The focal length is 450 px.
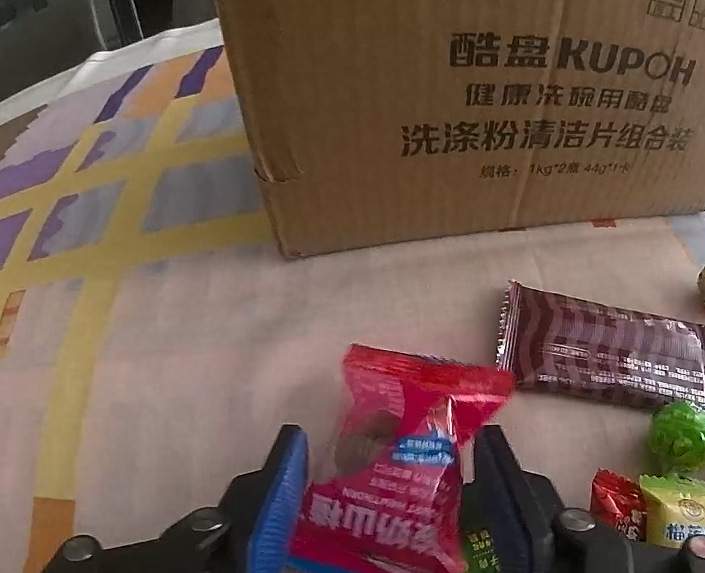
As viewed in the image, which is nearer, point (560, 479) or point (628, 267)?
point (560, 479)

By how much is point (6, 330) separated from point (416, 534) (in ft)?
0.740

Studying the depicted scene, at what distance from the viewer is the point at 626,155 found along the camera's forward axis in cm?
15.6

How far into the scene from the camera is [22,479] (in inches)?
5.27

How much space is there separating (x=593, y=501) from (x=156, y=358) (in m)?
0.163

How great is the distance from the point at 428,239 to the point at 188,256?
11.0cm

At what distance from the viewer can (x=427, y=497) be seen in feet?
0.321

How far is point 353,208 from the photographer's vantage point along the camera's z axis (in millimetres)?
168

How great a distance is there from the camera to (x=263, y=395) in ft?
0.495

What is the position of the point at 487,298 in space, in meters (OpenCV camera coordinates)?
(0.052, 0.004, 0.168)

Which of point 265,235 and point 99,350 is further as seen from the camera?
point 265,235

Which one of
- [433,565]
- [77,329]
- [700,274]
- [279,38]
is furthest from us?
[77,329]

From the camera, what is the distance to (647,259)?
174mm

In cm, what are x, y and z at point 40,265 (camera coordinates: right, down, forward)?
(-18.3, -1.6, 21.6)

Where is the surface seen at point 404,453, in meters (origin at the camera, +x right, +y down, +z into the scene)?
(0.013, 0.041, 0.105)

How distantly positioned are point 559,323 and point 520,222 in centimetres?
5.4

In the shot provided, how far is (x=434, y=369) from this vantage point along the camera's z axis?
0.123 metres

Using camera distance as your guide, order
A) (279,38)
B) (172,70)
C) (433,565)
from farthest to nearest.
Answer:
(172,70) → (279,38) → (433,565)

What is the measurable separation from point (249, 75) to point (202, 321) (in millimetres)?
98

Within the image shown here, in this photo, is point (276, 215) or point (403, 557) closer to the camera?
point (403, 557)

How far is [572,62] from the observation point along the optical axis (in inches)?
4.86

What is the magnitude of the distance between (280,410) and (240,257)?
0.078 m

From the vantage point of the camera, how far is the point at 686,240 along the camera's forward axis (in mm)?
180
